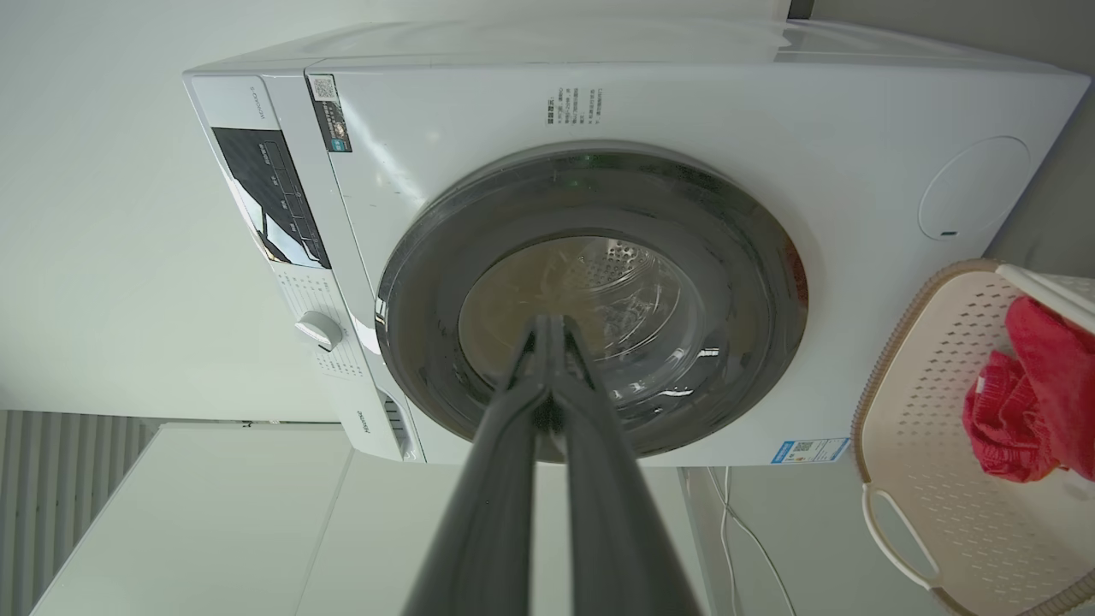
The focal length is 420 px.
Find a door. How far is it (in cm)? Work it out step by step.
Position in the image: (752, 257)
Opposite edges: (382, 277), (805, 318)
Size in pixels = √((805 - 382)² + (318 - 277)²) = 425 px
Physical size ≈ 45.6 cm
Depth = focal length · physical size / size in pixels = 420 · 45.6 / 425 = 45.1 cm
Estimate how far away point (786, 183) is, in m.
0.408
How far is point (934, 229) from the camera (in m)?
0.440
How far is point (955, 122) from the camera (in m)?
0.372
